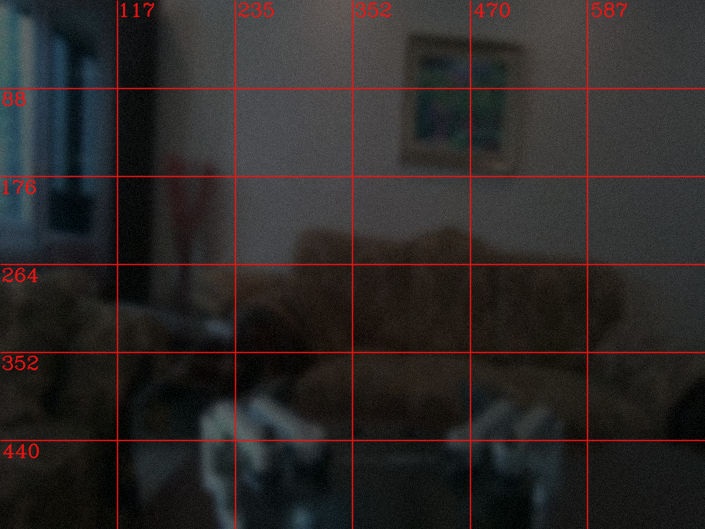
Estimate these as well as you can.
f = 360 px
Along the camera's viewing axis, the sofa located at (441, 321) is 217 centimetres out.
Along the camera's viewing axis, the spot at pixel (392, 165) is 251 centimetres out.
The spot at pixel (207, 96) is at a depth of 259 centimetres.
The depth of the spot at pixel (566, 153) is 243 centimetres.
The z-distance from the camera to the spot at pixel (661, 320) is 239 centimetres.
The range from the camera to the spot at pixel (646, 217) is 240 centimetres.
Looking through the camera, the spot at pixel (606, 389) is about 182 centimetres away.
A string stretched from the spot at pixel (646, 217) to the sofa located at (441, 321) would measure 153 centimetres.
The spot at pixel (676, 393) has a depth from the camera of 152 centimetres.
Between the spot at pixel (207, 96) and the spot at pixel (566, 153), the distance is 254 centimetres.
